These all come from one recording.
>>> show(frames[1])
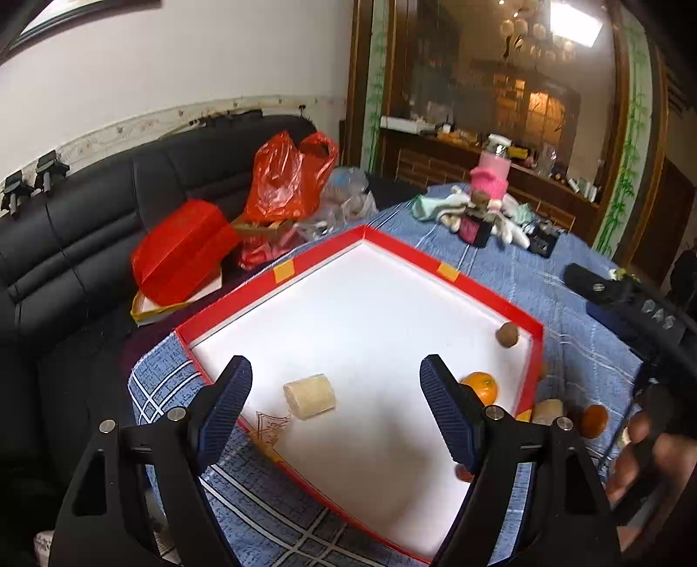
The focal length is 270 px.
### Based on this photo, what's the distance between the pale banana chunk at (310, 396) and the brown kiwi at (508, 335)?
8.2 inches.

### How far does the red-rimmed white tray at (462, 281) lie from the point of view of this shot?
11.2 inches.

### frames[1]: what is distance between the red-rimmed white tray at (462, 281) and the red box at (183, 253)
26.0 inches.

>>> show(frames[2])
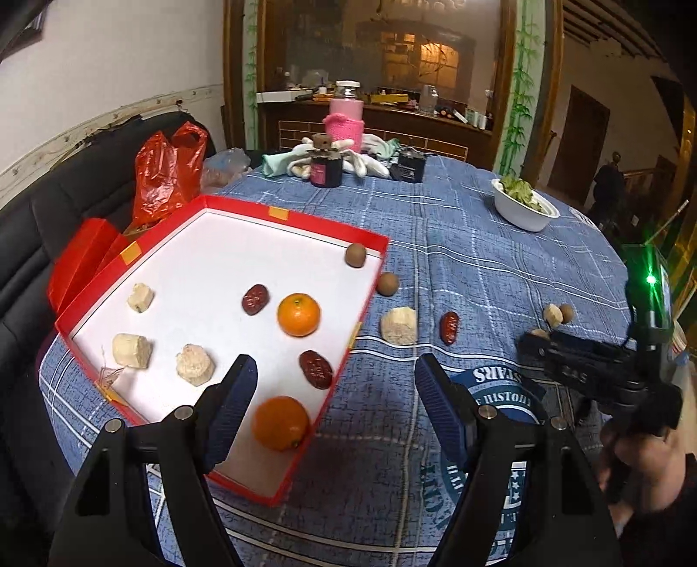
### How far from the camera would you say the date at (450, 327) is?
8.3 inches.

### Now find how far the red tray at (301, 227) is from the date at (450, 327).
7.7 inches.

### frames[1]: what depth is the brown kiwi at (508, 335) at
9.2 inches.

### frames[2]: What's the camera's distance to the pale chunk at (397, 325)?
7.8 inches.

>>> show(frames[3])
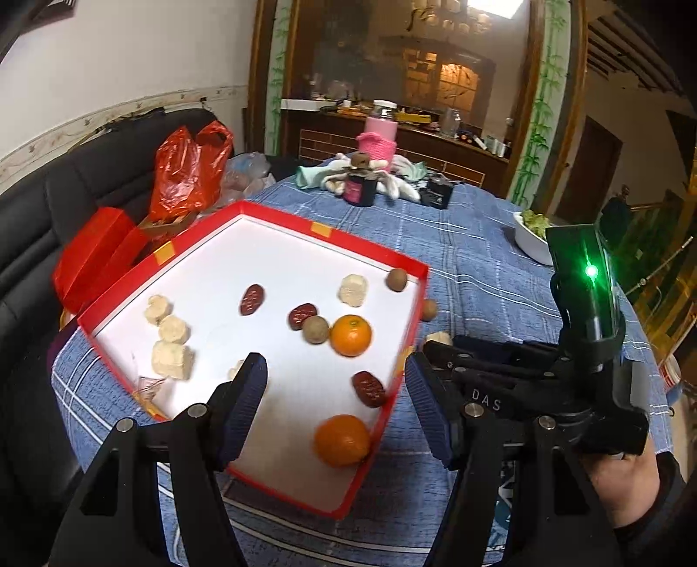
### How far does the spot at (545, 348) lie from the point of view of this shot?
6.1 inches.

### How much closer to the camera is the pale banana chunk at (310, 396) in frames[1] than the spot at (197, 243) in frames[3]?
5.0 inches.

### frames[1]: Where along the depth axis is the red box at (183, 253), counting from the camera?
25.0 inches.

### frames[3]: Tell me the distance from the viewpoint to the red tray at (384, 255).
11.9 inches.

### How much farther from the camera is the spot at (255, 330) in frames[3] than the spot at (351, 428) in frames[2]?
2.4 inches.

